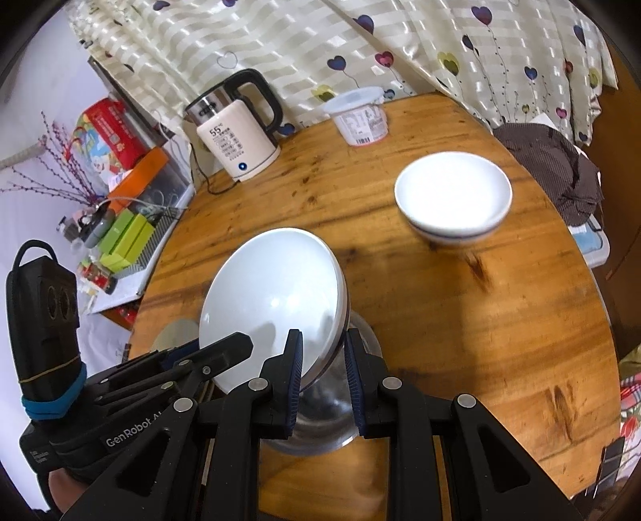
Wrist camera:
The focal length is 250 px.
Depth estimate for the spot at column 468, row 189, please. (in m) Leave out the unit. 0.211
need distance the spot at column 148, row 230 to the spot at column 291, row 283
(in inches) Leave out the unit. 27.1
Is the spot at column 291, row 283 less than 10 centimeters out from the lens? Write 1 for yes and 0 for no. 0
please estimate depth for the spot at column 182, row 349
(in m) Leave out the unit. 0.153
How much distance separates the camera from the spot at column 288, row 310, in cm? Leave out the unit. 18.5
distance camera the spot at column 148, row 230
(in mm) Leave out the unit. 622
